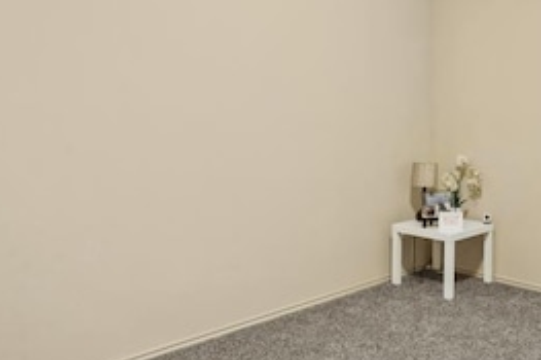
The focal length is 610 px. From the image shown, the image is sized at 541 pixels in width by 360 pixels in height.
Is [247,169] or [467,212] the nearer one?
[247,169]

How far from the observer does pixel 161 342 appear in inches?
132

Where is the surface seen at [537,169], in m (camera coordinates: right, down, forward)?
(1.81, -0.06, 3.87)

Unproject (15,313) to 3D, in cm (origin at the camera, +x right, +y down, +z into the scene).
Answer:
(-100, 53, 291)

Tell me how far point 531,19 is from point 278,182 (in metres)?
2.00

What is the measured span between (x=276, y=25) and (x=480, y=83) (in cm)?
158

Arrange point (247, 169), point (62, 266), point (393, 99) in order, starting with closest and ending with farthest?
point (62, 266)
point (247, 169)
point (393, 99)

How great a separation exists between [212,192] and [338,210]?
37.5 inches

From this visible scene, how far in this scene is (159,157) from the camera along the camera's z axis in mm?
3275

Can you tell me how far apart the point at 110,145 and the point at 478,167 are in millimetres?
2514

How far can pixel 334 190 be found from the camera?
4.02m

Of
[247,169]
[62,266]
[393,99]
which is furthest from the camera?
[393,99]

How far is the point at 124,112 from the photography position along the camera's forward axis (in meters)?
3.14

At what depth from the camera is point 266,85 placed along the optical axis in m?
3.63

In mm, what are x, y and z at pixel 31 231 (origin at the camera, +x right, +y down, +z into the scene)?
(-959, 198, 2925)

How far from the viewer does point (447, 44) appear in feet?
14.4

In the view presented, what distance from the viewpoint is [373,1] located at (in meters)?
4.12

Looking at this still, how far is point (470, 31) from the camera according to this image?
4.22 m

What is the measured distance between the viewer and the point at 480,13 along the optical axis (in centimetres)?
413

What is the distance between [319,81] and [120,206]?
143 centimetres

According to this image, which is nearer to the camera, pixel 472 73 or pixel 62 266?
pixel 62 266

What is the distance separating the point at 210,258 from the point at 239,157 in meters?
0.56

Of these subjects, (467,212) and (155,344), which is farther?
(467,212)
